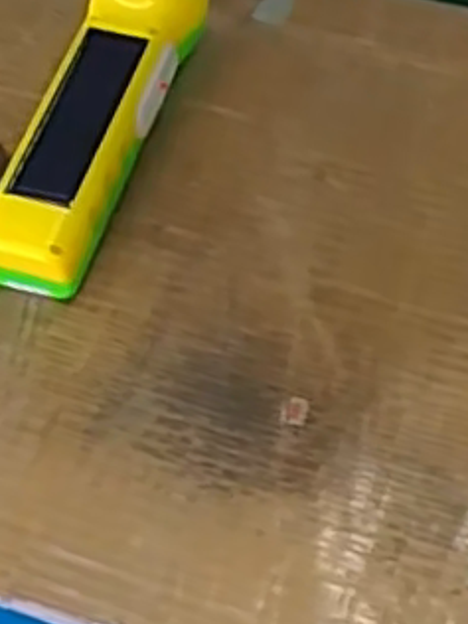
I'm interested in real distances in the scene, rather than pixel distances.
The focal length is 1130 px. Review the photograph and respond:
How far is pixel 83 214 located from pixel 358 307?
11.5cm

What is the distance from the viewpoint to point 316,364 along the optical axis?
1.438 feet

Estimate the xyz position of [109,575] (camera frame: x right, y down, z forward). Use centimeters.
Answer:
(-4.3, 9.1, 39.5)

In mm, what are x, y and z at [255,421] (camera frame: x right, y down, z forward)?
(8, 41, 427)

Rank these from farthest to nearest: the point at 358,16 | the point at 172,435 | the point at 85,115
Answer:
the point at 358,16 → the point at 85,115 → the point at 172,435

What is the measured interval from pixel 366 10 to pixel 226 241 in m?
0.15

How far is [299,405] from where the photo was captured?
42.9 centimetres

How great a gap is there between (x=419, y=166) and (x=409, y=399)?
0.12 meters

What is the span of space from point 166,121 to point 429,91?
120 mm

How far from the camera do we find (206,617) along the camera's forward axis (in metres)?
0.38

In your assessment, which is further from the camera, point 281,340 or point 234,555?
point 281,340

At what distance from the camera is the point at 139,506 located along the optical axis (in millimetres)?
407

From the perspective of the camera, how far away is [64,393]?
43.9 cm

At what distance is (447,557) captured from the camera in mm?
391

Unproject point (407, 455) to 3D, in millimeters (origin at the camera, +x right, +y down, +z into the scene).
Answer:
(64, 53, 414)

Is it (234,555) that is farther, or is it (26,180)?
(26,180)

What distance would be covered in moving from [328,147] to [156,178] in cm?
7.7

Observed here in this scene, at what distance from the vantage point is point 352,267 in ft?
1.52

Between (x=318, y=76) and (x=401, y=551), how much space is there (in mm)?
233

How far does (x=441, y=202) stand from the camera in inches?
18.81

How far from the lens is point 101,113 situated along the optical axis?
0.47 m

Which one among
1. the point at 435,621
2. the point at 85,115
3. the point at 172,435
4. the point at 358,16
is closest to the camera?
the point at 435,621
